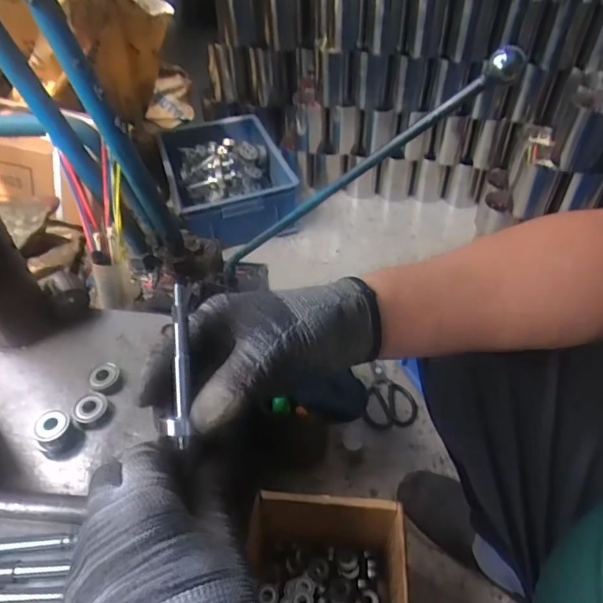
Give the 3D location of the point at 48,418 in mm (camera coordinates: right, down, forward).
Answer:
(-216, 100, 433)

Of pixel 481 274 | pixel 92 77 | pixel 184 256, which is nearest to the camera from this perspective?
pixel 481 274

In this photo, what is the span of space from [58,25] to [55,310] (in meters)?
0.268

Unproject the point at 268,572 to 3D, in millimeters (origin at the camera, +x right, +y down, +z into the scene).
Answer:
(-46, 381, 711)

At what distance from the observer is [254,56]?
1.405m

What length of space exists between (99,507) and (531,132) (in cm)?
119.4

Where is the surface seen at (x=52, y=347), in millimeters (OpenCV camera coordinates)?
(-254, 47, 516)

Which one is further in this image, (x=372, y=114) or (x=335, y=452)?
(x=372, y=114)

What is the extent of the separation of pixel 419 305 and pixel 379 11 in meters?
1.020

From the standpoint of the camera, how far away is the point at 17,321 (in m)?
0.498

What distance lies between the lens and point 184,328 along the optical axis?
314 mm

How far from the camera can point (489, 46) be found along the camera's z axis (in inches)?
43.97

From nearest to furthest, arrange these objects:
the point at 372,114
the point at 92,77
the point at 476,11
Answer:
the point at 92,77
the point at 476,11
the point at 372,114

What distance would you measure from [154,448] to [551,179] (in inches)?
40.67

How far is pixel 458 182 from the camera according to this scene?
1.354 meters

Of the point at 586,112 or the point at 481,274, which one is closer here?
the point at 481,274

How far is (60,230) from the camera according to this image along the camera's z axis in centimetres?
101.3

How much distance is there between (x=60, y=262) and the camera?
0.699m

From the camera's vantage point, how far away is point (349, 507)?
0.637 meters

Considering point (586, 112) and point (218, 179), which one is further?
point (218, 179)

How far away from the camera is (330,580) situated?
707 millimetres

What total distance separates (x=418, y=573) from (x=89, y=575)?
0.655 metres

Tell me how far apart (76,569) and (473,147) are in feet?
4.199
